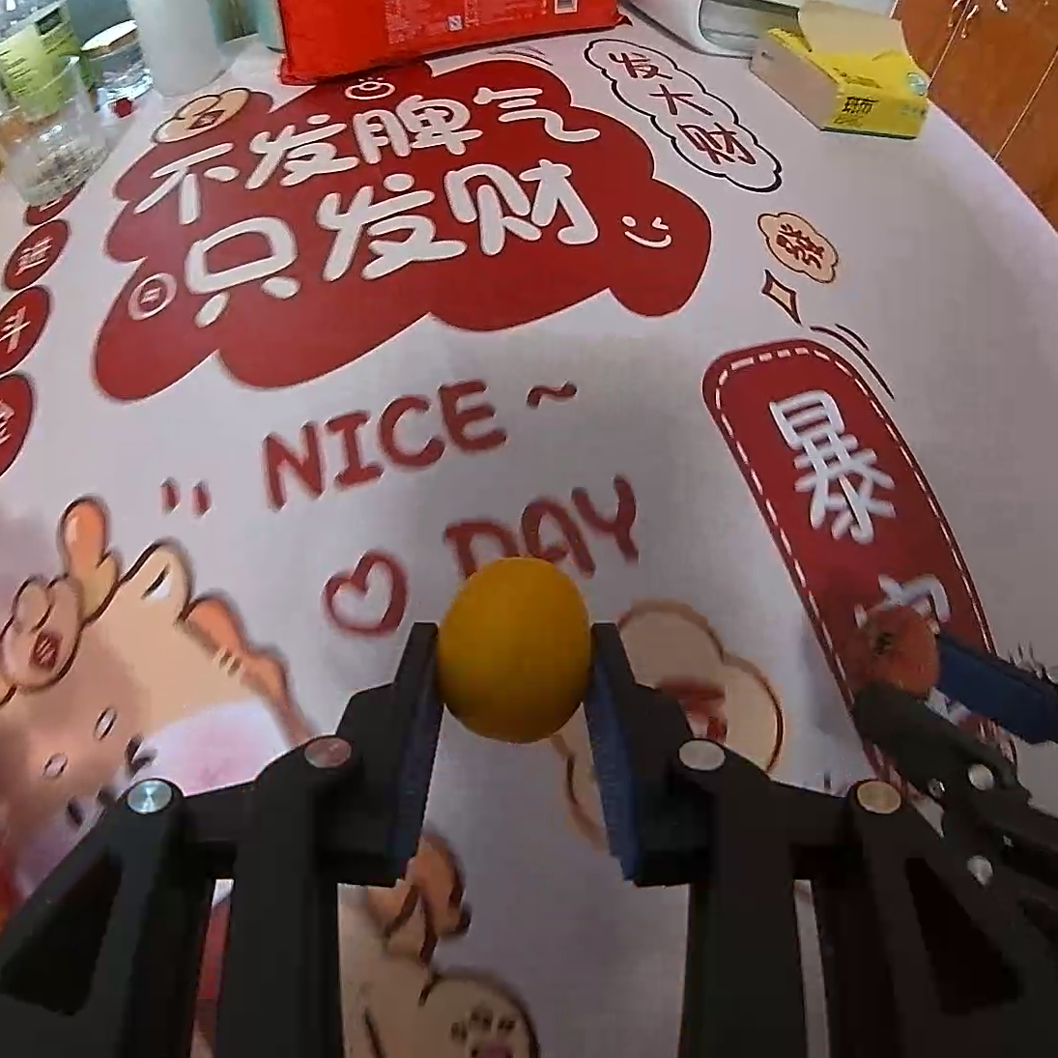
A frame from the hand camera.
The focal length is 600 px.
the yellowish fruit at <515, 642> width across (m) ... 0.028
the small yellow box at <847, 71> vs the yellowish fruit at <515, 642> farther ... small yellow box
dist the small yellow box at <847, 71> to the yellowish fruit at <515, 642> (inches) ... 19.0
